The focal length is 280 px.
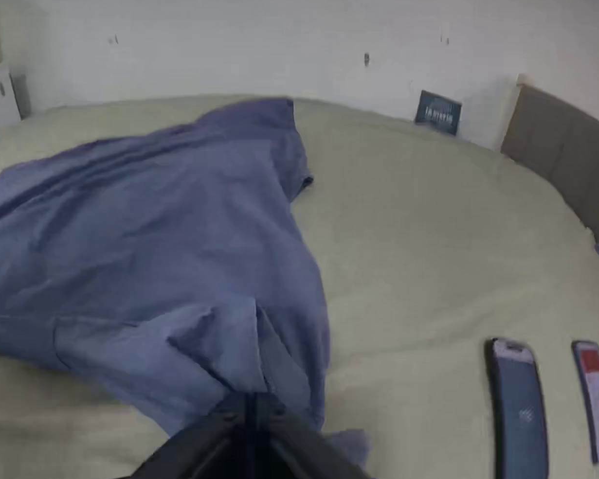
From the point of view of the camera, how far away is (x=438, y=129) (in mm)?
960

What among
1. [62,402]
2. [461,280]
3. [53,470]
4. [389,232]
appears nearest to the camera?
[53,470]

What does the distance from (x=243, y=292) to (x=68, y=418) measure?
16.6 cm

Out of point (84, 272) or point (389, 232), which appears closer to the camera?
point (84, 272)

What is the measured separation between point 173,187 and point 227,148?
11.7 cm

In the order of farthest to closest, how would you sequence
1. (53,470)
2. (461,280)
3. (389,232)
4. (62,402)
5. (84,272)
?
(389,232)
(461,280)
(84,272)
(62,402)
(53,470)

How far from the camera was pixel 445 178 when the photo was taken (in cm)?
48.4

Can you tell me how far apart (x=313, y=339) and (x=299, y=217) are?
155mm

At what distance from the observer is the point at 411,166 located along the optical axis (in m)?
0.496

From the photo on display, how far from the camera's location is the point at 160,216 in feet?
0.875

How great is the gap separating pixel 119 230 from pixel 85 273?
64 mm

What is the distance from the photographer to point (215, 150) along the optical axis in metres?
0.382

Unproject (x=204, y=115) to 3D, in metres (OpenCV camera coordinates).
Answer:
(-0.176, -0.246, 0.487)

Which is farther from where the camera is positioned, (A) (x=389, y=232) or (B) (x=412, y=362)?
(A) (x=389, y=232)

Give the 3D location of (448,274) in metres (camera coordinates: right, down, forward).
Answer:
(0.166, 0.033, 0.279)

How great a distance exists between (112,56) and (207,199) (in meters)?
1.091

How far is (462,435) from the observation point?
0.152m

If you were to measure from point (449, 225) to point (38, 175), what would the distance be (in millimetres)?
633

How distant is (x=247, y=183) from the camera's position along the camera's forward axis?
1.044ft

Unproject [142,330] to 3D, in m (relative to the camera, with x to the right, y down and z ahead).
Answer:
(-0.106, 0.061, 0.160)

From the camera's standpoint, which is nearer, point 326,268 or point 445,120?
point 326,268

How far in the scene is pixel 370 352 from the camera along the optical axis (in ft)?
0.650

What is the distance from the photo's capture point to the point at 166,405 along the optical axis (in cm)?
13.5
